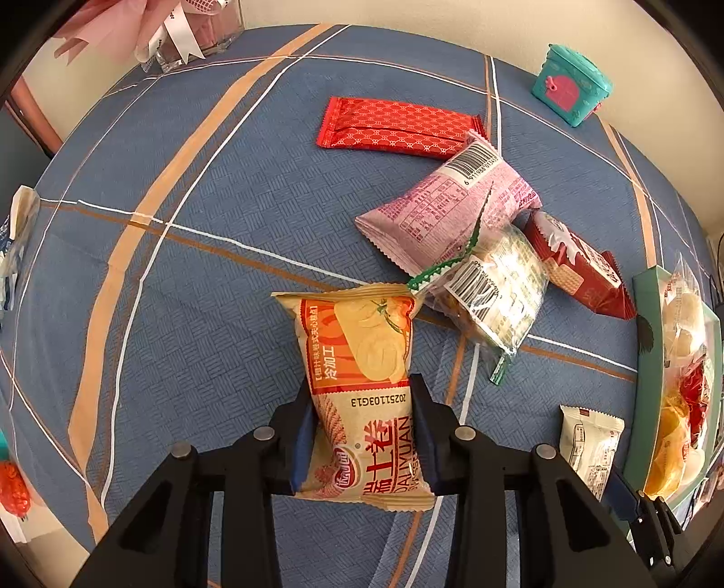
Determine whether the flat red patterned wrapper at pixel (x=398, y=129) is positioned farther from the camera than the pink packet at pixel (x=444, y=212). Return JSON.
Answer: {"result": true}
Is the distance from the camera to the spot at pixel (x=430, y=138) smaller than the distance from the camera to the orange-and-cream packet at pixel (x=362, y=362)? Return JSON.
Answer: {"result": false}
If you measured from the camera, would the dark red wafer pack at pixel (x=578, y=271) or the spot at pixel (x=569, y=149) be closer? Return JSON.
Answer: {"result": "dark red wafer pack at pixel (x=578, y=271)"}
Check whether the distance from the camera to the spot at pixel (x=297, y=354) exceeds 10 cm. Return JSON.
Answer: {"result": true}
